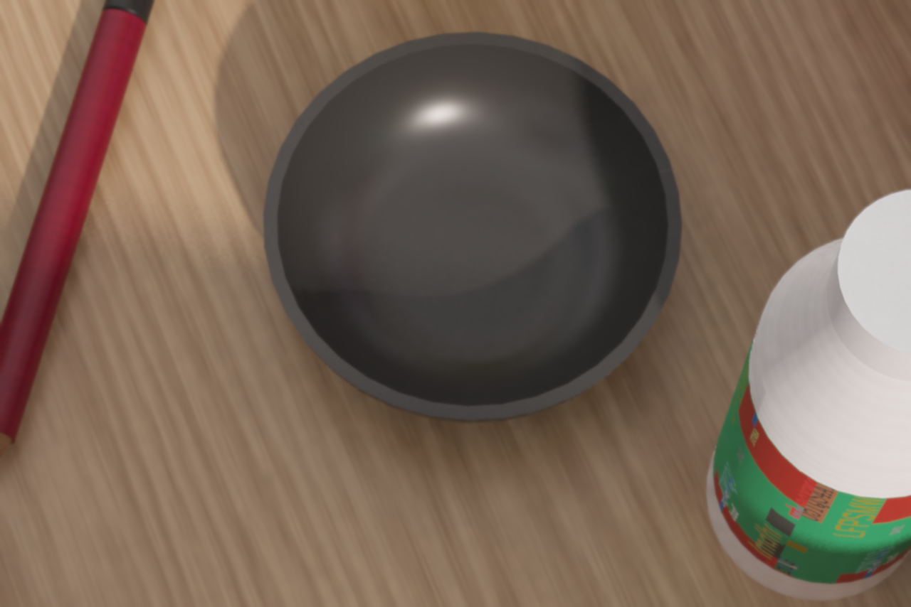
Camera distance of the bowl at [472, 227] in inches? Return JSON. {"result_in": 22}
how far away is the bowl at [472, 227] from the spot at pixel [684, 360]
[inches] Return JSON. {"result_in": 2}
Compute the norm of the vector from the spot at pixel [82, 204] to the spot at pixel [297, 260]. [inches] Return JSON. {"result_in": 2}
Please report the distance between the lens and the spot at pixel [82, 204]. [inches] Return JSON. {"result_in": 22}
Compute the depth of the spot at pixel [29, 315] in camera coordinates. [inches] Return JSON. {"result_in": 21}
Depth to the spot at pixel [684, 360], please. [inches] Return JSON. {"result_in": 22}
